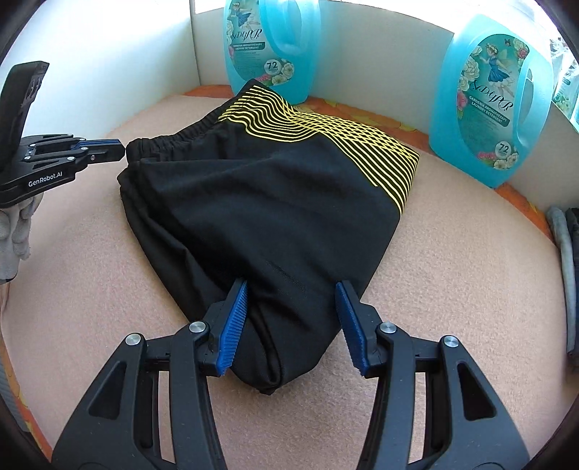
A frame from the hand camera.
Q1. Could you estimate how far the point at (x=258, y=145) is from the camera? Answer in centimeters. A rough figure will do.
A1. Roughly 19 centimeters.

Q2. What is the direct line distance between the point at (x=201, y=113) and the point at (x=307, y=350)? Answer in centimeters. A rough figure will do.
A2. Estimated: 35 centimeters.

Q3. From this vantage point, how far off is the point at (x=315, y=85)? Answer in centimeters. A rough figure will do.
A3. The depth is 33 centimeters.

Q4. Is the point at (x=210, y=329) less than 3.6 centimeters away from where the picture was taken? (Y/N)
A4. N

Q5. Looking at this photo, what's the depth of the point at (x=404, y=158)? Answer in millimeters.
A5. Its depth is about 192 millimeters.

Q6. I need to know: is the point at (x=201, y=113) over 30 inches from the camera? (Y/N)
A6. N

